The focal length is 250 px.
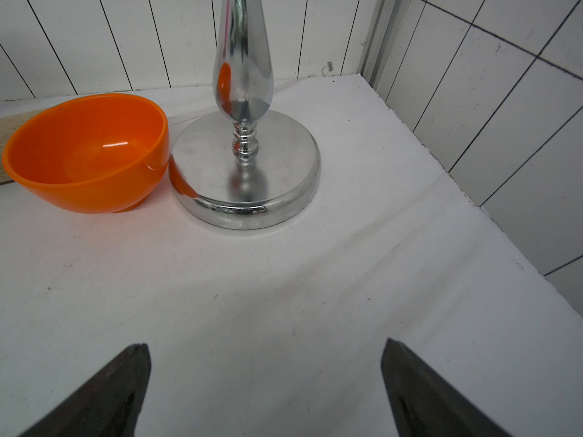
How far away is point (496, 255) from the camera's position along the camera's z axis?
0.767 ft

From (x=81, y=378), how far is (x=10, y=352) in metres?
0.051

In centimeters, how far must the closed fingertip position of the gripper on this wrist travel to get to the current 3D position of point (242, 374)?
6.5

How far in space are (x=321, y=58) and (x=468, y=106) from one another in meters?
0.228

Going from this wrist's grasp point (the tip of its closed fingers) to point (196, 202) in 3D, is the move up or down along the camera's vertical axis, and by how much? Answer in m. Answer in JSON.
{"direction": "up", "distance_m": 0.063}

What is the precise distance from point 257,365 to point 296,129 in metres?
0.216

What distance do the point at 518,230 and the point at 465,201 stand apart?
0.050 m

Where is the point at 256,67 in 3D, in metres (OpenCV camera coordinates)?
(-0.026, -0.100, 0.173)

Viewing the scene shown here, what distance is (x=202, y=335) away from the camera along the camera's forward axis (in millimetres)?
154

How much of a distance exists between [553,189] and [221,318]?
29.7cm

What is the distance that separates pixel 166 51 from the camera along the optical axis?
0.336 meters

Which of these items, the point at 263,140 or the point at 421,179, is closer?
the point at 263,140

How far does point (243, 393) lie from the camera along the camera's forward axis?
139mm

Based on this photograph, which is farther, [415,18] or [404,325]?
[415,18]

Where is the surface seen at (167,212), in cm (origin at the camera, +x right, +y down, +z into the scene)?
(-11.2, -0.5, 20.9)

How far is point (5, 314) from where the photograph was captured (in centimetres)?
14.3

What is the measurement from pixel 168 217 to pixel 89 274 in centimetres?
6.9

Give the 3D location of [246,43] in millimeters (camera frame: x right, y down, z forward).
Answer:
(-30, -108, 160)

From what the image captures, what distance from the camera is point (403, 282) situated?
0.201 meters

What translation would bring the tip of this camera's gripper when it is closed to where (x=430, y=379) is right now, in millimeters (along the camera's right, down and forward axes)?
(51, -5, -16)

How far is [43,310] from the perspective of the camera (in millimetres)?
148

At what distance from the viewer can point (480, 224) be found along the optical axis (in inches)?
10.10

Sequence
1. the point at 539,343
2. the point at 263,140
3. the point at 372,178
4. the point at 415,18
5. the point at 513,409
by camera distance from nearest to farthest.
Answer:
the point at 513,409, the point at 539,343, the point at 263,140, the point at 372,178, the point at 415,18

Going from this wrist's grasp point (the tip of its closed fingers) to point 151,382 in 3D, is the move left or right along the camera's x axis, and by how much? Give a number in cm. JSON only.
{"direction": "left", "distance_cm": 7.1}

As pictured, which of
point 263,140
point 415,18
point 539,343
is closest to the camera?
point 539,343

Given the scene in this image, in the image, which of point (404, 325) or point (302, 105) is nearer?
point (404, 325)

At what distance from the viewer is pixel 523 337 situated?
0.188 m
